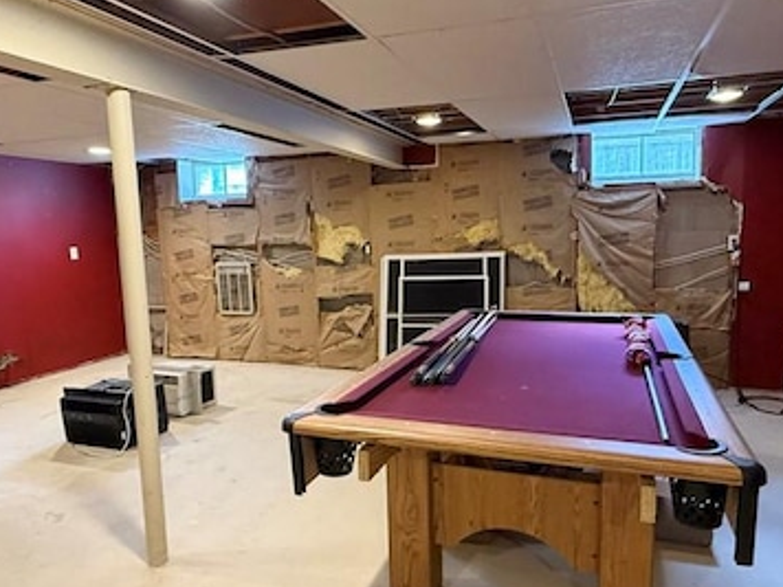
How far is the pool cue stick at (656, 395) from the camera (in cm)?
201.1
